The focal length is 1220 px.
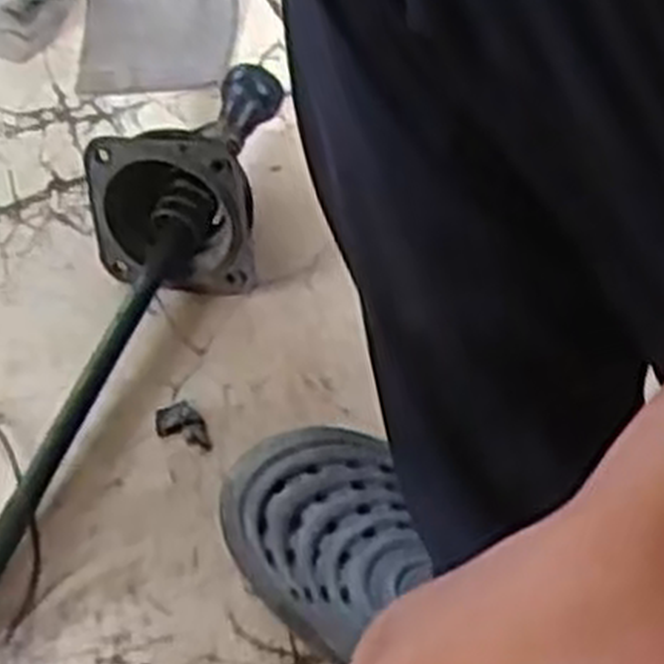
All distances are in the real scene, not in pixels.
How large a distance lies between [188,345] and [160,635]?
0.578 ft

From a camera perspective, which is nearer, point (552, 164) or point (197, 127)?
point (552, 164)

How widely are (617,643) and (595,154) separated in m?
0.181

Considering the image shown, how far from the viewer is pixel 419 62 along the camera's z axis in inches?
16.28

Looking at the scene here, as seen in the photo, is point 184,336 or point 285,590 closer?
point 285,590

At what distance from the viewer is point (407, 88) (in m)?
0.425

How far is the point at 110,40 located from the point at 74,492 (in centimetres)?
34.0

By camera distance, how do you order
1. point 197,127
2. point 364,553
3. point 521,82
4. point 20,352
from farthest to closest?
point 197,127, point 20,352, point 364,553, point 521,82

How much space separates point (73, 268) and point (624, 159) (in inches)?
17.58

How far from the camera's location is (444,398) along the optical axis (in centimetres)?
48.6

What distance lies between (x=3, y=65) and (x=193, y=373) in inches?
11.51

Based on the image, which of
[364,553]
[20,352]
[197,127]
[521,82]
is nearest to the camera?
[521,82]

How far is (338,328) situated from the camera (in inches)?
29.28

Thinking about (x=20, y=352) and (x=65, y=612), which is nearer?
(x=65, y=612)

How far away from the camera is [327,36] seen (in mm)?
460

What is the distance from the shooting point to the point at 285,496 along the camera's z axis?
64.2cm

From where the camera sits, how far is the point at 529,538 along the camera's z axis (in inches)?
12.16

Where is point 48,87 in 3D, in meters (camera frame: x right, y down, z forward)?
(-0.201, -0.174, 0.848)

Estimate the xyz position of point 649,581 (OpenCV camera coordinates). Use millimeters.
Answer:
(72, 57, 292)

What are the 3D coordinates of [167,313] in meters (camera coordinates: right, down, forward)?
(-0.102, -0.011, 0.754)

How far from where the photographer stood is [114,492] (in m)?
0.701

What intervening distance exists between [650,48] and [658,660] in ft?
0.681

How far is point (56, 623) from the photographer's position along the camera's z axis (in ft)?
2.178
